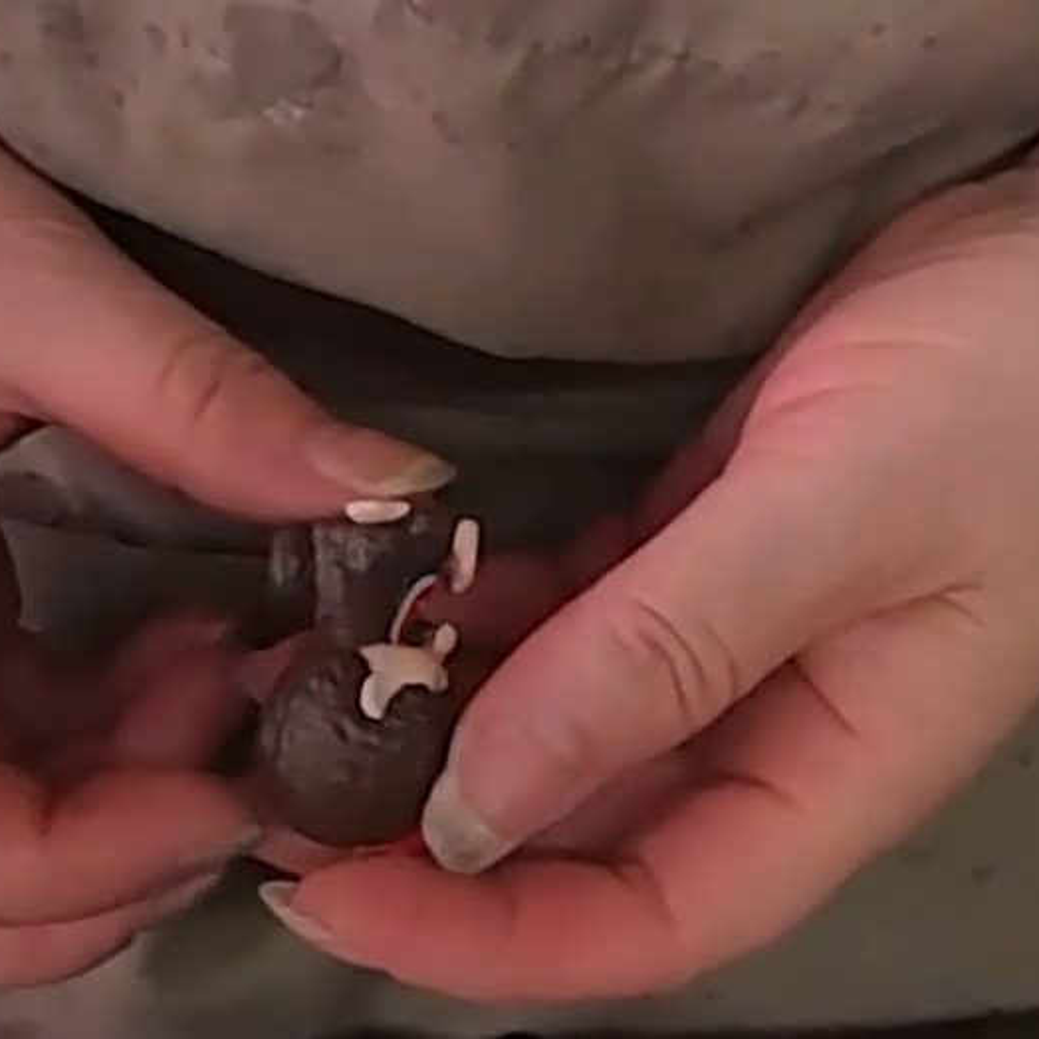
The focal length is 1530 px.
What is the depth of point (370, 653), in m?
0.173
